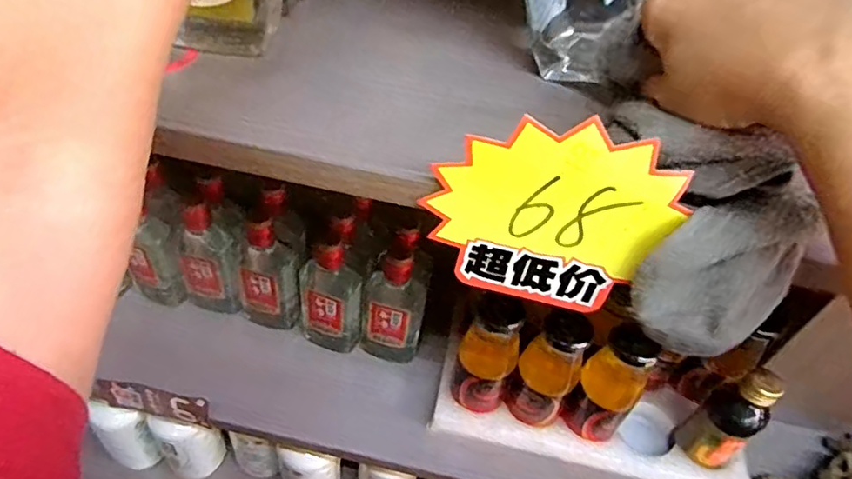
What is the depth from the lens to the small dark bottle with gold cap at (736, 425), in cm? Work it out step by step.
Edge pixels: (775, 374), (690, 459)
Physical size parallel to the image plane ≈ 10.4 cm
Apparent size = √((775 - 690)² + (459 - 374)²) = 120 px
Focal length ≈ 570 px
Depth = focal length × physical size / apparent size = 570 × 10.4 / 120 = 49.4 cm
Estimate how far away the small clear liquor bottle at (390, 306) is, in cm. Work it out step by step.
Edge pixels: (409, 255), (396, 362)
Physical size parallel to the image plane ≈ 10.5 cm
Apparent size = √((409 - 396)² + (362 - 255)²) = 108 px
Depth = focal length × physical size / apparent size = 570 × 10.5 / 108 = 55.4 cm
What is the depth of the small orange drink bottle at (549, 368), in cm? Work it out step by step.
Edge pixels: (571, 311), (528, 425)
Physical size parallel to the image plane ≈ 10.7 cm
Apparent size = √((571 - 528)² + (425 - 311)²) = 122 px
Depth = focal length × physical size / apparent size = 570 × 10.7 / 122 = 50.0 cm
